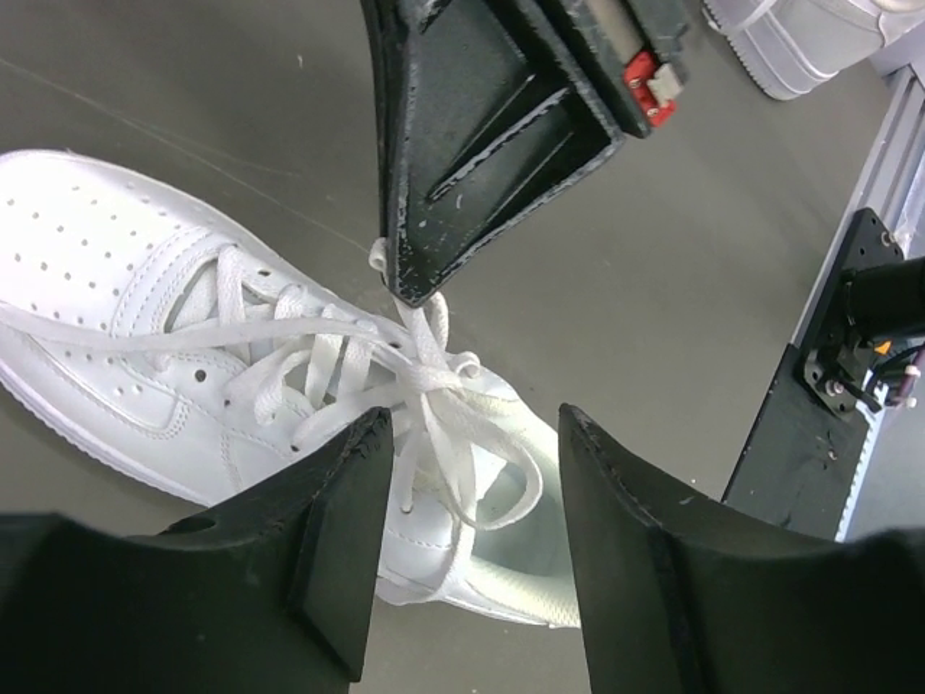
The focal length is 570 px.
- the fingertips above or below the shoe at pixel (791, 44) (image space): below
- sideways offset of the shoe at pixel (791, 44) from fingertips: right 9.4 inches
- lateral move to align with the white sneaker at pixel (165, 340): left 3.8 inches
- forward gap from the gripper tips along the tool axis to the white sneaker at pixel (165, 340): 1.3 inches
